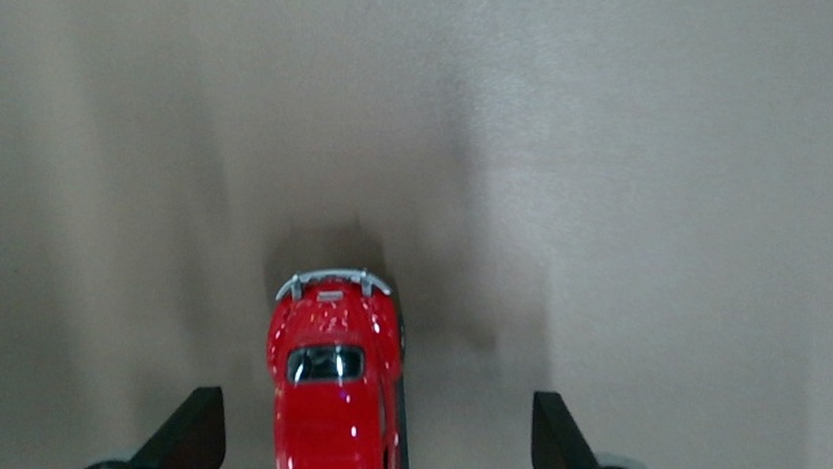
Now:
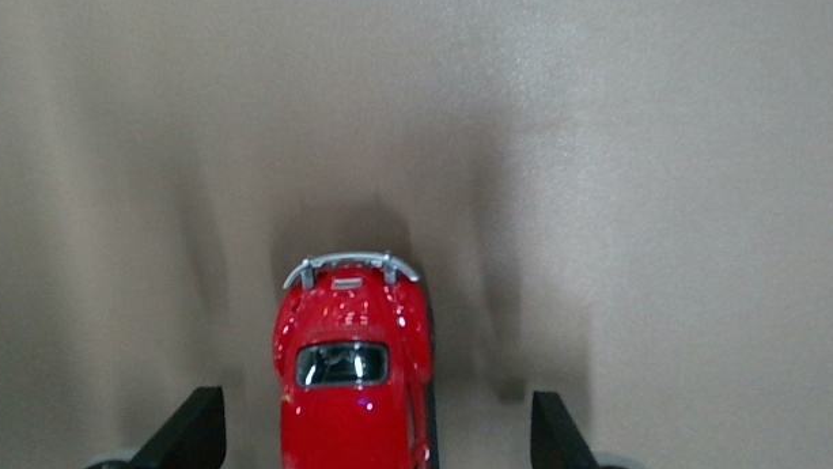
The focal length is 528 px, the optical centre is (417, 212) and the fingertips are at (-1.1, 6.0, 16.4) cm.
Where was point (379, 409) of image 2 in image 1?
[356, 401]
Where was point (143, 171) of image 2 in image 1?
[148, 184]
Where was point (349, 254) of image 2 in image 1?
[332, 271]
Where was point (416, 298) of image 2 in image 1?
[388, 308]
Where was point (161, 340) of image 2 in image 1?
[163, 340]
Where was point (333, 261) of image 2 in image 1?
[318, 277]
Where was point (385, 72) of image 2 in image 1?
[365, 97]
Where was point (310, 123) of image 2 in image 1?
[299, 150]
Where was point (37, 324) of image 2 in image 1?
[46, 325]
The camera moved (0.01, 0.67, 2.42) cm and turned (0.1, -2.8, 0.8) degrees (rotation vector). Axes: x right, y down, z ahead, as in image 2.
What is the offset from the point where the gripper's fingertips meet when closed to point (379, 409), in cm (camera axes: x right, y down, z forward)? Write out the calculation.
Same point in image 1: (356, 401)
Lens distortion: small
Without the rotation = (356, 401) rotated by (-0.1, 2.8, -0.8) degrees = (385, 402)
Disparity in y = 402 - 409 = -7 px, too small to triangulate
Depth by eye ≈ 12.6 cm
Right of the camera = (x - centre x) * depth / focal length = (379 - 417) * 12.6 / 528 = -0.9 cm
Down from the camera = (y - centre y) * depth / focal length = (409 - 212) * 12.6 / 528 = 4.7 cm
Offset = (right, down, depth) - fingertips = (-0.9, 4.7, 12.6) - (-1.1, 6.0, 16.4) = (0.2, -1.3, -3.8) cm
Between the fingers? maybe
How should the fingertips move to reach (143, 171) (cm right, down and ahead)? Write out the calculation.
Same point in image 1: (148, 184)
Lens distortion: small
Without the rotation = (148, 184) rotated by (-0.1, 2.8, -0.8) degrees = (179, 189)
Disparity in x = 179 - 143 = 36 px
Pixels from centre = 179 - 417 = -238 px
Depth = (focal length * move right - pixels from centre * move ahead) / disparity = (528 * 0.01 - (-238) * 2.42) / 36 = (5.28 - (-575.96)) / 36 = 581.24 / 36 = 16.1 cm
Right of the camera ≈ -8.5 cm
Down from the camera ≈ -1.3 cm
Offset = (right, down, depth) - fingertips = (-8.5, -1.3, 16.1) - (-1.1, 6.0, 16.4) = (-7.4, -7.3, -0.3) cm
Between the fingers? no
